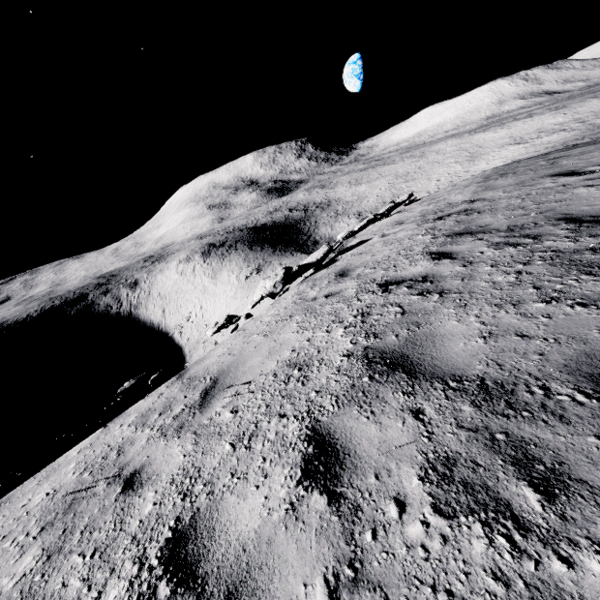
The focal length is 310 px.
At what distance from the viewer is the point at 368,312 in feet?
13.8

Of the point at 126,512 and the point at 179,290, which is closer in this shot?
the point at 126,512

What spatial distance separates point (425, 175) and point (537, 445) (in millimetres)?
89349

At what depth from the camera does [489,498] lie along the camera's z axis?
1597mm

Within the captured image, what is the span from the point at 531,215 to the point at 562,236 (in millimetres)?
1340

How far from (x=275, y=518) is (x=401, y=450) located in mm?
893

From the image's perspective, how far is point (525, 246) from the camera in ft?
14.3

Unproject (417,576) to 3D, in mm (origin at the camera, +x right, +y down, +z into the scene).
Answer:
(531, 1254, 1404)

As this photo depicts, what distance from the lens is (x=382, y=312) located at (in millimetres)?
3988

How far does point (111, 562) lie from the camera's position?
2.12 m

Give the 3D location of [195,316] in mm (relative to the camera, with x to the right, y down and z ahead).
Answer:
(-21593, 3502, 63263)

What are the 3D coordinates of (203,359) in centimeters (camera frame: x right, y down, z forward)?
(-180, 111, 574)

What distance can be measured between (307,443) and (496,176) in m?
11.6

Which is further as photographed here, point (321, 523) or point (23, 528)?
point (23, 528)

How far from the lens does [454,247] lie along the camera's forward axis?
5309 mm

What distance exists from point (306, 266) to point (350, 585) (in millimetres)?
8386

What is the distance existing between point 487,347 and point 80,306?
86.9m

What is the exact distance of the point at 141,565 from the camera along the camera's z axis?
6.49ft

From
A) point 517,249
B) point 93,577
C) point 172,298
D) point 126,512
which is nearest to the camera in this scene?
point 93,577

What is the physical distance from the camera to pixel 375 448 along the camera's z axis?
210cm

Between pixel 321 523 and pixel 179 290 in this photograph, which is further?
pixel 179 290

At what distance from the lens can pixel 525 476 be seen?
5.37ft

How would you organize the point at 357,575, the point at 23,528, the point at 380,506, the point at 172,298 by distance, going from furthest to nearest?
the point at 172,298 → the point at 23,528 → the point at 380,506 → the point at 357,575
